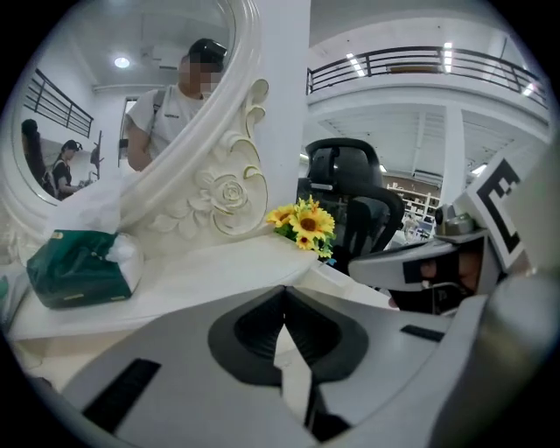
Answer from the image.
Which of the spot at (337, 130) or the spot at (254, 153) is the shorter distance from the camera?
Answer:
the spot at (254, 153)
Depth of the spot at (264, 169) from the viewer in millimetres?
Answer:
297 mm
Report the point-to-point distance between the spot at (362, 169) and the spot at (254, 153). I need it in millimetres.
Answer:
342 mm
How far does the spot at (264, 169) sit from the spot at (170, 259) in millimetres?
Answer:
264 mm
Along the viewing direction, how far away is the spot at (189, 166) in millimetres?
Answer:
159 mm
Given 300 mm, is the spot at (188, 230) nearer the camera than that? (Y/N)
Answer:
Y
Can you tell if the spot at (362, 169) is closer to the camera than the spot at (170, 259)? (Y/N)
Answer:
N
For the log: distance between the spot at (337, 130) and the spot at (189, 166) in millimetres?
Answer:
3695 mm
